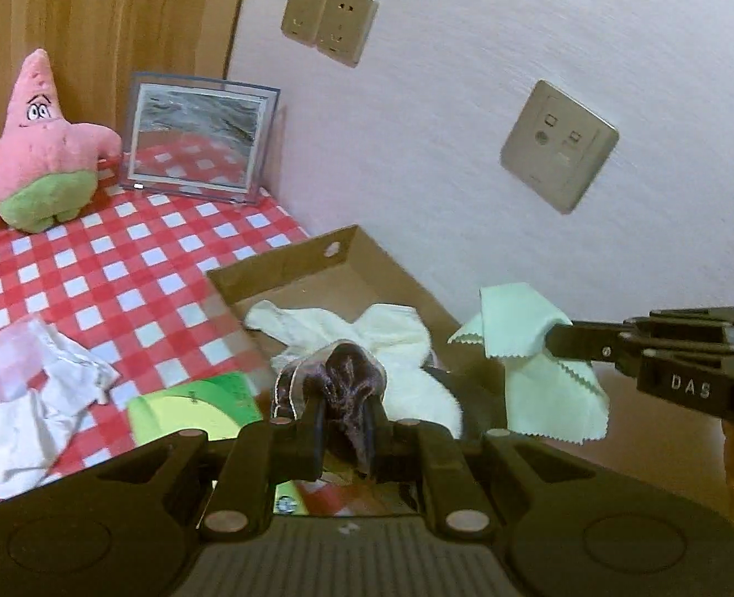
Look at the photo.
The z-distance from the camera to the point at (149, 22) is 45 cm.
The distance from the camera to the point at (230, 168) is 54 cm.
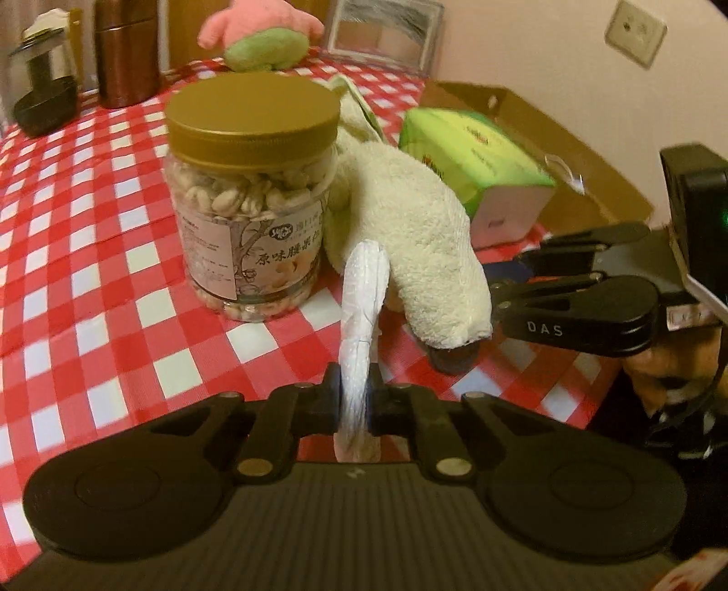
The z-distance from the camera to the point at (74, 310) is 19 cm.
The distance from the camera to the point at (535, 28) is 38 cm.
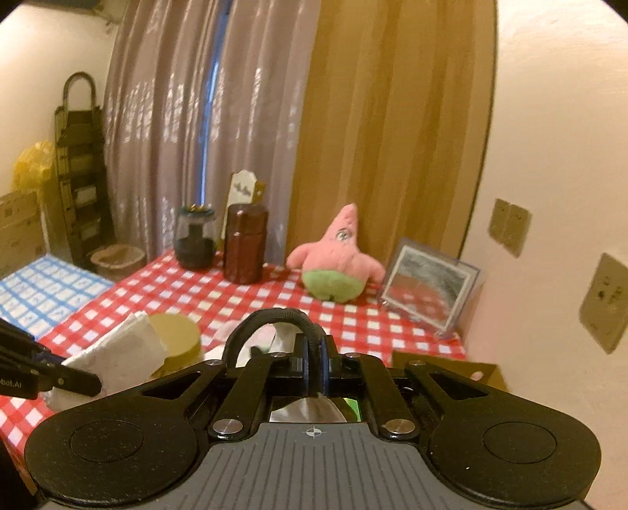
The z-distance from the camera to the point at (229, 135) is 157 cm.
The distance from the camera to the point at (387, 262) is 81 cm.
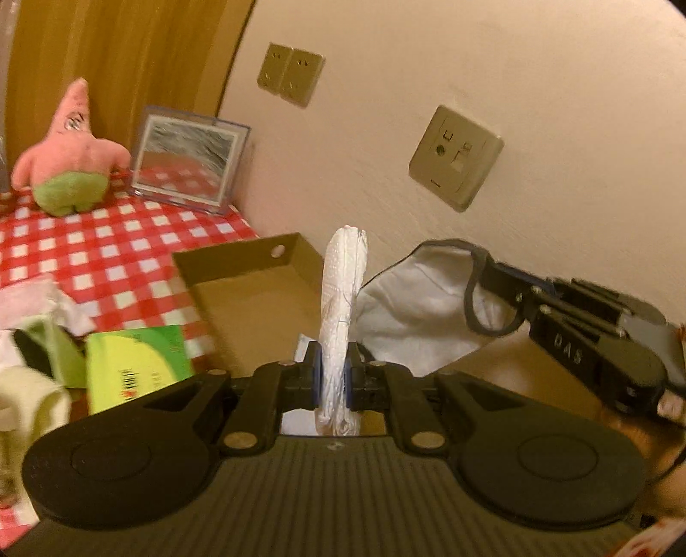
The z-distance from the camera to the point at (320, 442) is 6 cm.
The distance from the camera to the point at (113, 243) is 42 cm.
